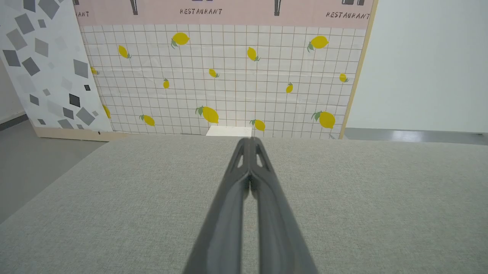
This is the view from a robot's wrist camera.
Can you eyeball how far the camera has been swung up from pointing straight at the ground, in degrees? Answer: 61
